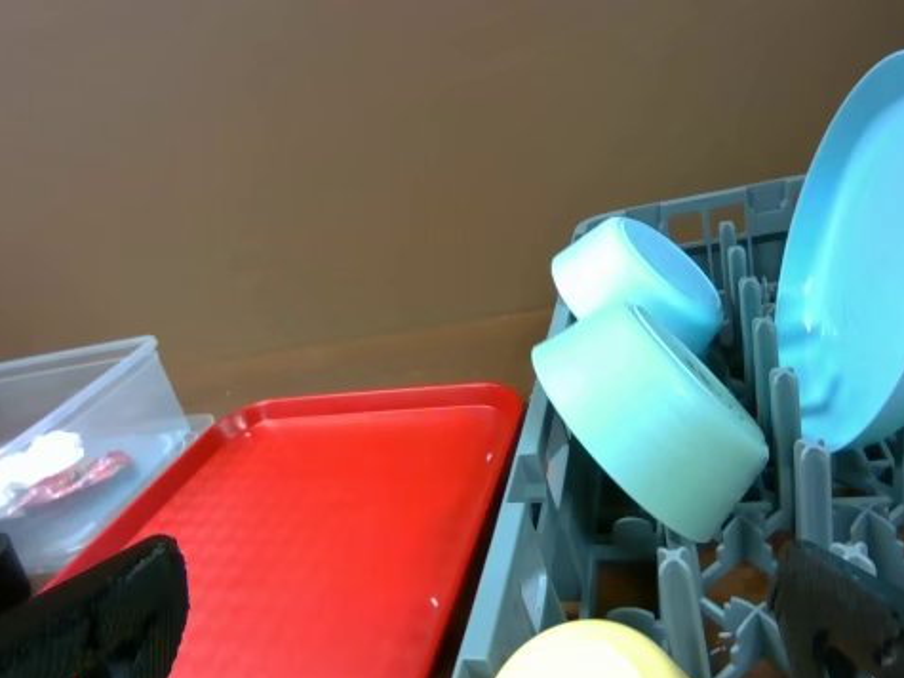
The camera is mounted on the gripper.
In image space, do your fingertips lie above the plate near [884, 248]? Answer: no
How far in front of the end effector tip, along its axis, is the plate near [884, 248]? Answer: 22.8 centimeters
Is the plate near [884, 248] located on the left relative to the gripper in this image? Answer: no
